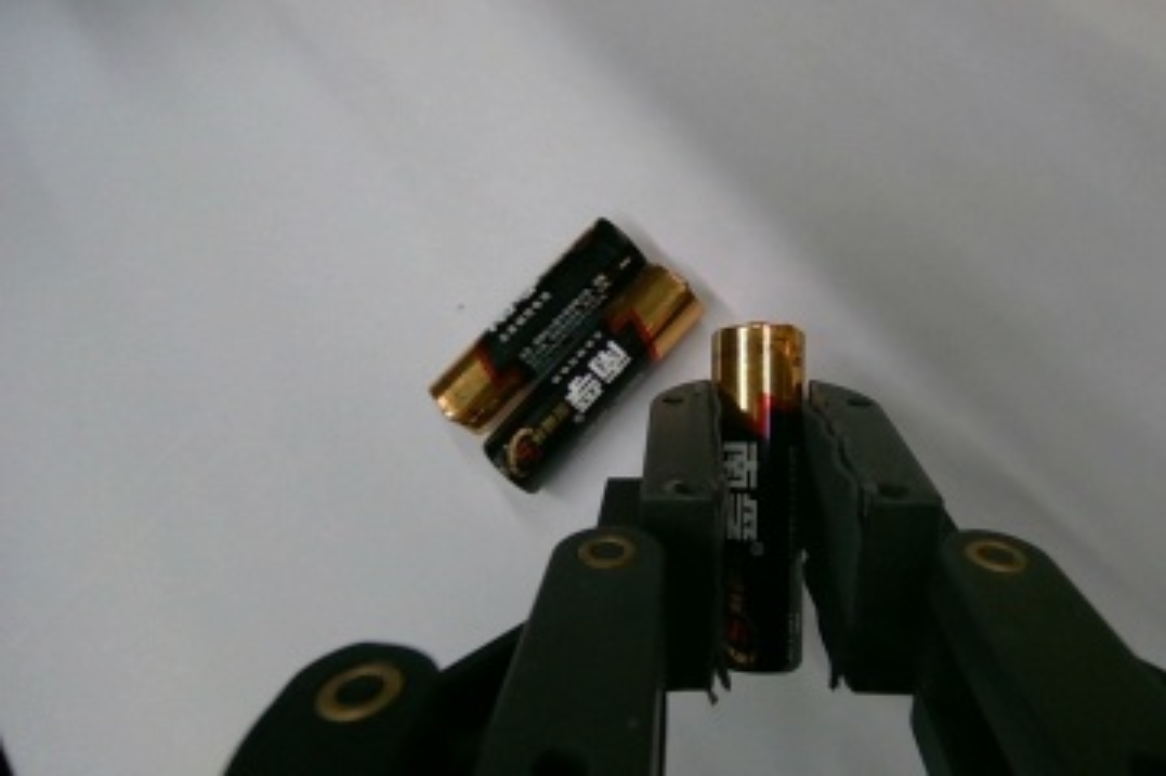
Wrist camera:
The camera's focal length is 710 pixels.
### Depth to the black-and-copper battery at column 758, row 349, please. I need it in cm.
10cm.

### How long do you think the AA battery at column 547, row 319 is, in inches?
2in.

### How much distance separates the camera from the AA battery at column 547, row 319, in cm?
14cm.

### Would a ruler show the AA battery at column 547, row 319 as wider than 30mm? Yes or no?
No.

